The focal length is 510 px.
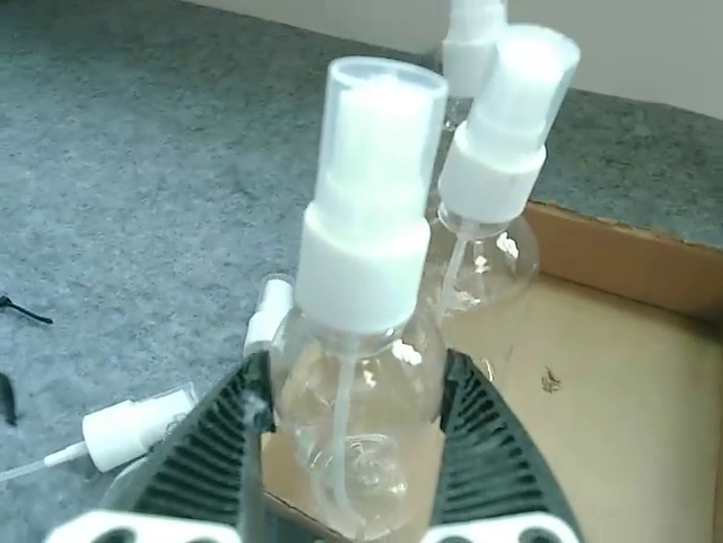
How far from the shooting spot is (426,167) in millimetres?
77

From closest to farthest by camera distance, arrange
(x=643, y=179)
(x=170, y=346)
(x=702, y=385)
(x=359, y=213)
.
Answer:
(x=359, y=213)
(x=702, y=385)
(x=170, y=346)
(x=643, y=179)

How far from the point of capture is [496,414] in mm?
98

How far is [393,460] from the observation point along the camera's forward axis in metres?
0.111

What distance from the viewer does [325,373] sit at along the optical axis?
10.0cm

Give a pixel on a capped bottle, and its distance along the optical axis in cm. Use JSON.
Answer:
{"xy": [364, 259], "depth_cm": 7.9}

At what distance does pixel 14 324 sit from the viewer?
248 millimetres

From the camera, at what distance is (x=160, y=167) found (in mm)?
321

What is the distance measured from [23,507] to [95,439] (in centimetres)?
4.1

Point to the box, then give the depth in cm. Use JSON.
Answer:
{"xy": [615, 266], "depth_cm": 22.6}

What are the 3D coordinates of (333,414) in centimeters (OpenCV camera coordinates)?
(-0.8, 2.8, 10.2)

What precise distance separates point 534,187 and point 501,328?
0.336ft

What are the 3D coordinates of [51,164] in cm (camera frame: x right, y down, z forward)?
(-20.8, -6.9, 33.0)

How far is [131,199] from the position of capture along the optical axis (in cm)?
30.3

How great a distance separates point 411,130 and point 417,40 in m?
0.360

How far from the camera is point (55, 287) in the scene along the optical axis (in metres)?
0.261

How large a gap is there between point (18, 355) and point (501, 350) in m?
0.220

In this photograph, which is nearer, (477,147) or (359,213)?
(359,213)

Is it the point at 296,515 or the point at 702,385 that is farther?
the point at 702,385
